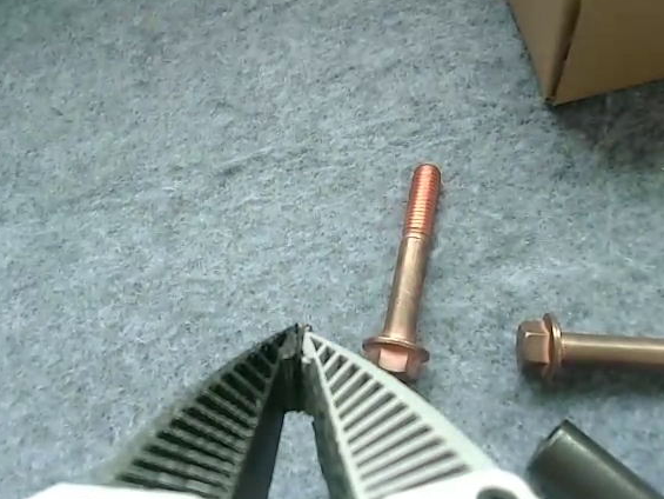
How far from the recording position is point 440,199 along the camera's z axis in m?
0.19

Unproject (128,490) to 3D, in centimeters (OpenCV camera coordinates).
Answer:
(-2.8, 3.4, 7.4)

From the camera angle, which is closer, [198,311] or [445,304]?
[445,304]

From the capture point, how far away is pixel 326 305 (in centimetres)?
18.2

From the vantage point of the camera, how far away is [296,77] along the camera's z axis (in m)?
0.22

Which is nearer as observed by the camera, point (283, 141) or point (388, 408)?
point (388, 408)

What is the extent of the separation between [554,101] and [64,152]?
8.03 inches

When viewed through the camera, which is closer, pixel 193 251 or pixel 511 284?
pixel 511 284

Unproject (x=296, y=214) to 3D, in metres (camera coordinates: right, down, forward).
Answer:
(-0.013, -0.013, 0.198)

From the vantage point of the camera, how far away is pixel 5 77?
26.8 cm

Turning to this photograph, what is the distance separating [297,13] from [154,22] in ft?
0.24

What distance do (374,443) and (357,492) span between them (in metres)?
0.01

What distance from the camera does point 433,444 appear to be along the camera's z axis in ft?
0.29

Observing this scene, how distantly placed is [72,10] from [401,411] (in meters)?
0.28

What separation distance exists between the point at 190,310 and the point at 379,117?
10.2cm

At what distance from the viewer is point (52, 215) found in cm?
22.6

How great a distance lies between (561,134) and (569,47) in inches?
1.32

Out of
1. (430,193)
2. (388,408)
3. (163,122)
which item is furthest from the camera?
(163,122)

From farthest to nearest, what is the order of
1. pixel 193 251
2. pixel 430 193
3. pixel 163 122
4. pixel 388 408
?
pixel 163 122 → pixel 193 251 → pixel 430 193 → pixel 388 408

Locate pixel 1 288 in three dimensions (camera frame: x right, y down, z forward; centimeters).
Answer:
(-13.5, 1.6, 21.8)

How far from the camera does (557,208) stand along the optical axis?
0.575ft

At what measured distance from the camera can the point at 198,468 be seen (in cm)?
8.3

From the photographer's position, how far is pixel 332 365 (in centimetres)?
11.2
